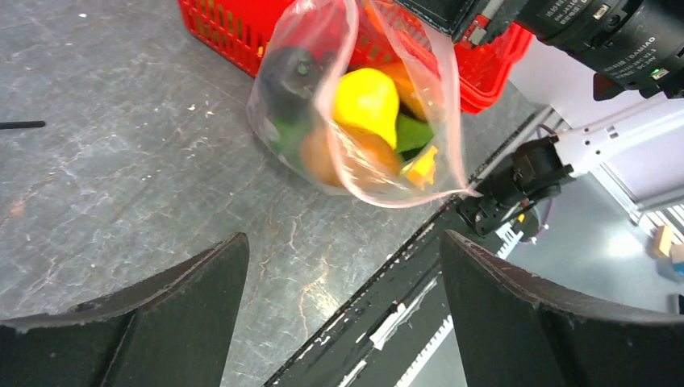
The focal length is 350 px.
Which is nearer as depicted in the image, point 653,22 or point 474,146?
point 653,22

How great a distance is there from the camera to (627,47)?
200 millimetres

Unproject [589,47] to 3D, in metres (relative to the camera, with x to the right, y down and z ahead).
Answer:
(0.146, -0.089, 0.209)

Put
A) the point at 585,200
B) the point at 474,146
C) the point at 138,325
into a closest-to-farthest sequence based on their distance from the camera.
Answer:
the point at 138,325 → the point at 474,146 → the point at 585,200

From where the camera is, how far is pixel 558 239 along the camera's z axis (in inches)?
25.20

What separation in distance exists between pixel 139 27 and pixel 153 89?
113 mm

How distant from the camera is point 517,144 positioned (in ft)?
2.306

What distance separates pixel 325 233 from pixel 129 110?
1.029ft

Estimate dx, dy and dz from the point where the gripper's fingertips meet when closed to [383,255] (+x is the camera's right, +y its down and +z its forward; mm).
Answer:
(55, 71, 366)

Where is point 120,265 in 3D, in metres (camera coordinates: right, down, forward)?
(-0.263, 0.082, 0.400)

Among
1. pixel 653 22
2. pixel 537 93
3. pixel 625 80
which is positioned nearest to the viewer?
pixel 653 22

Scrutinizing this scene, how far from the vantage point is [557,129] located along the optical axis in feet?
2.503

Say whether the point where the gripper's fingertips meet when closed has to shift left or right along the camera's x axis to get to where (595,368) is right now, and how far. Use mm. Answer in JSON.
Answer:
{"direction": "right", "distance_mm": 43}

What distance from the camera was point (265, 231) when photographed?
47.0 centimetres

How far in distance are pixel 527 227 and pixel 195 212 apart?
0.550 meters

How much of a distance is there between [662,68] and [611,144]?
294mm

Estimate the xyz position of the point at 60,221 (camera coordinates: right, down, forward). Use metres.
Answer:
(-0.329, 0.031, 0.396)

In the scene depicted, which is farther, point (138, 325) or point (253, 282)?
point (253, 282)

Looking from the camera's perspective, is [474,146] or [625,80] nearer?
[625,80]

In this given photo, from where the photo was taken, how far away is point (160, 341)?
0.079 meters

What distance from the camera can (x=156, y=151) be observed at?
1.507 ft

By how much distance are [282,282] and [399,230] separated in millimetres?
195

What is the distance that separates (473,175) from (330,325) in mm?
371

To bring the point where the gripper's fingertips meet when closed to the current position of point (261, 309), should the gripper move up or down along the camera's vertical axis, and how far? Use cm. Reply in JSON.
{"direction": "down", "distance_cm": 12.5}

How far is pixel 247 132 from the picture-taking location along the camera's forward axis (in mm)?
512

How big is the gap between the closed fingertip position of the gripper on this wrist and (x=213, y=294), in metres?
0.058

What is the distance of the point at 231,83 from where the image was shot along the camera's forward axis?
533 millimetres
